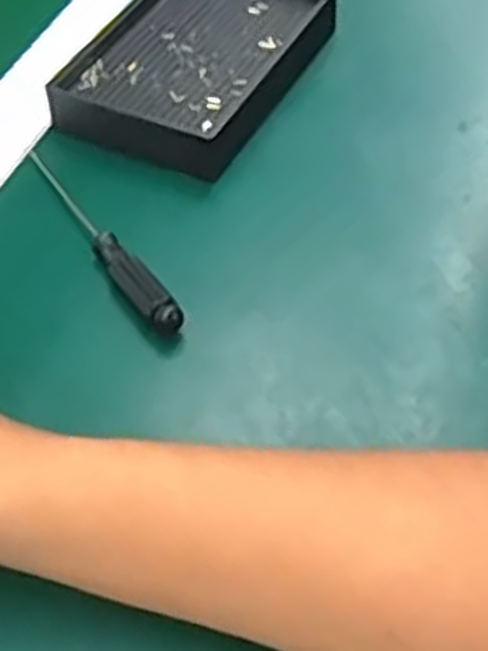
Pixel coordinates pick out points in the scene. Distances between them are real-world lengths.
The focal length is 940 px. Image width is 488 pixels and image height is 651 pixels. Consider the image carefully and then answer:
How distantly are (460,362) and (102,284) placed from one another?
0.148 meters

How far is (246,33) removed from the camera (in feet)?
1.578

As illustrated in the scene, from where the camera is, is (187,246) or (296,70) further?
(296,70)

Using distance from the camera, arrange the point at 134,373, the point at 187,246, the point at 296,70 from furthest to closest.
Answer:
1. the point at 296,70
2. the point at 187,246
3. the point at 134,373

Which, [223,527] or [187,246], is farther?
[187,246]

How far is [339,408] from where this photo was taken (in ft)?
1.143

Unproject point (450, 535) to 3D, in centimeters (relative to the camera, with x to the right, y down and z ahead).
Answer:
(5.4, 5.5, 24.4)

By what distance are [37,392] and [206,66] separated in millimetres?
194

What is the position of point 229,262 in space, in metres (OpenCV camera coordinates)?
(-0.006, -0.026, 0.402)

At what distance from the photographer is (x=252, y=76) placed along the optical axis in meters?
0.457

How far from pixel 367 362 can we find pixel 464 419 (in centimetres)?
4.3

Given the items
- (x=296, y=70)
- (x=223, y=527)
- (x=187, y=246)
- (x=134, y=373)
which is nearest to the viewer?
(x=223, y=527)

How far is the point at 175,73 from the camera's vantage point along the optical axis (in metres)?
0.461

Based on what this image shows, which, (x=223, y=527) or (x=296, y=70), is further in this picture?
(x=296, y=70)

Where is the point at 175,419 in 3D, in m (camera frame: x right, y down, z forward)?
(-0.026, 0.036, 0.351)

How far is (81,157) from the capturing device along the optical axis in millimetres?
443

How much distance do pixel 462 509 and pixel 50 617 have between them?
5.70 inches

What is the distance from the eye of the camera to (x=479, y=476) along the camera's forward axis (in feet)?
0.832

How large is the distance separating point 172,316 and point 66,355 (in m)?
0.044

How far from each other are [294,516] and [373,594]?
29 millimetres

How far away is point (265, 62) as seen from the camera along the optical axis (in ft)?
1.524

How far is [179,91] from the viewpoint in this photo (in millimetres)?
452

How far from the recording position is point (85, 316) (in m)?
0.380
